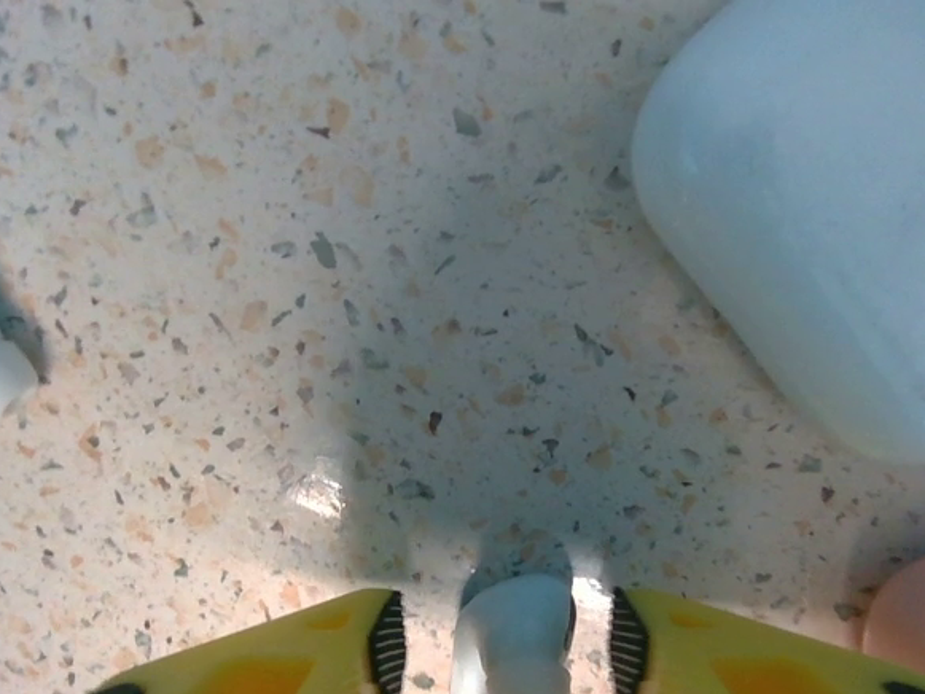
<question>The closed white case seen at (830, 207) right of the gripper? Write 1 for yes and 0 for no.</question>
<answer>1</answer>
